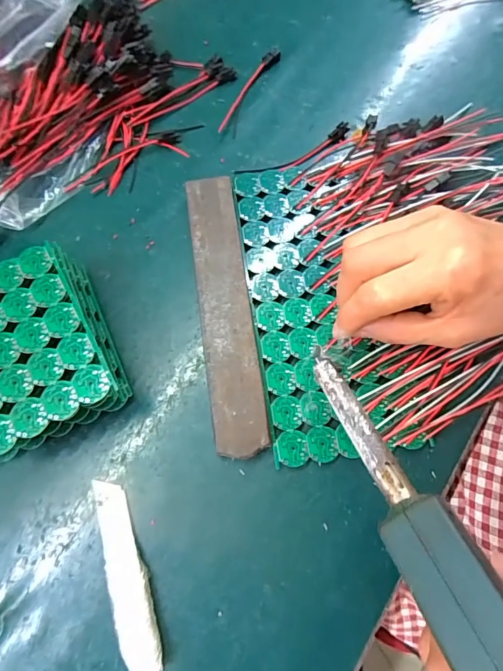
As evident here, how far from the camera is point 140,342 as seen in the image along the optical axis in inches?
11.22

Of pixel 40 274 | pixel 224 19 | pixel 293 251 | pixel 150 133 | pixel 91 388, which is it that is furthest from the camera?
pixel 224 19

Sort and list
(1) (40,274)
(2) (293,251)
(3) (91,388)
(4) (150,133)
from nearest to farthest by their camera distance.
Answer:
(3) (91,388) → (1) (40,274) → (2) (293,251) → (4) (150,133)

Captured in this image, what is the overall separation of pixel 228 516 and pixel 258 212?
21.1cm

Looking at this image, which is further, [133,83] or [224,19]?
[224,19]

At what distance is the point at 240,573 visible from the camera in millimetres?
240

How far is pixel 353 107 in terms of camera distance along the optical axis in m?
0.339

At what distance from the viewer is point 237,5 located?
1.285 feet

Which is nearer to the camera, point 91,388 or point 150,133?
point 91,388

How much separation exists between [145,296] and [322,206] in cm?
14.6

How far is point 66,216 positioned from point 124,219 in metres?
0.046

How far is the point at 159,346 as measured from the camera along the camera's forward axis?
0.284m

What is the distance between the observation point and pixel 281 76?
35.8 centimetres

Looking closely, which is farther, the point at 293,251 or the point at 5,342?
the point at 293,251

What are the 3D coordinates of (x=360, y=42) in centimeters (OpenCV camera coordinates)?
(9.8, -26.5, 37.0)

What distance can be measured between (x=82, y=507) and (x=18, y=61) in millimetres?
315

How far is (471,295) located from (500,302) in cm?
1.9

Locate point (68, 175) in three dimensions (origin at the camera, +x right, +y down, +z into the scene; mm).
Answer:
(-147, -128, 328)

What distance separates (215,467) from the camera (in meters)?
0.257

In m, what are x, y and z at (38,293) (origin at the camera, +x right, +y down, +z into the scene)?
(-0.128, -0.025, 0.246)

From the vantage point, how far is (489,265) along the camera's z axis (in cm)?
19.7

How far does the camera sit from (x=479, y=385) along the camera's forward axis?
0.855 ft

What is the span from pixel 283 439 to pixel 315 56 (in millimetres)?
336
